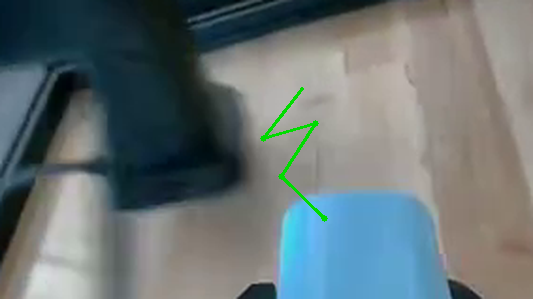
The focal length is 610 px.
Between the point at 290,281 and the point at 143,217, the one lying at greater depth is the point at 143,217.
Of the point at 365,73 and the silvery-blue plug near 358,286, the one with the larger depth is the point at 365,73.
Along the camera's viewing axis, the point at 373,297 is 7.9 centimetres out.
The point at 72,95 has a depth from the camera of 50.5 centimetres.
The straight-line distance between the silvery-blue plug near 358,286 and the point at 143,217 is 30.5 centimetres.
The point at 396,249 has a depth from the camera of 8.8 centimetres.
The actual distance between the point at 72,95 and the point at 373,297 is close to 46.3 centimetres.
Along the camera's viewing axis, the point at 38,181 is 44.2 centimetres out.
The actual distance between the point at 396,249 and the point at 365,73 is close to 30.9 centimetres.
